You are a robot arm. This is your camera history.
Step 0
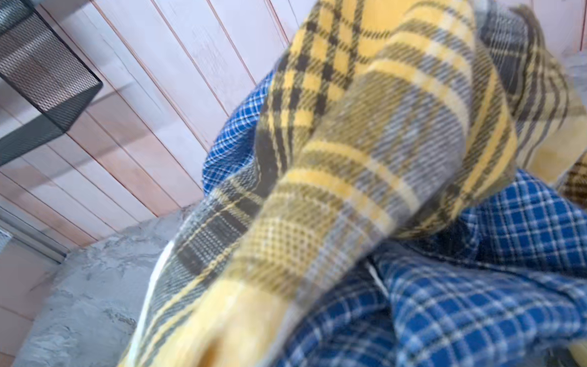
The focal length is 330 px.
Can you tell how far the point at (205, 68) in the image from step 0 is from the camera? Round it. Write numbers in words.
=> Fifty-three centimetres
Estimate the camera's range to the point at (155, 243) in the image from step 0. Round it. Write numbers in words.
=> Sixty-five centimetres
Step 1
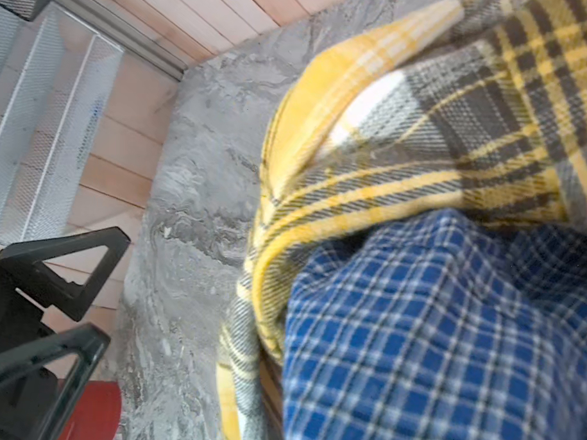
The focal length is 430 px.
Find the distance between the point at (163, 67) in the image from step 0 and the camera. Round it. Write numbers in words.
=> Fifty-four centimetres
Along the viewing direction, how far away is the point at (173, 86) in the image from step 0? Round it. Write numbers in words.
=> Fifty-five centimetres
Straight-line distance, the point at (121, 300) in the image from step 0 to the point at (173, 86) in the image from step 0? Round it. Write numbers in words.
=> Thirty-six centimetres
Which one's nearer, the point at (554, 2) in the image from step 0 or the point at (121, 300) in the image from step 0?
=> The point at (554, 2) in the image from step 0
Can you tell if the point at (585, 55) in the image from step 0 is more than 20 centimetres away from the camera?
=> Yep
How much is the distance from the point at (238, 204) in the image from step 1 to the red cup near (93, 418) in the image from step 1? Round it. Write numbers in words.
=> Thirty-five centimetres
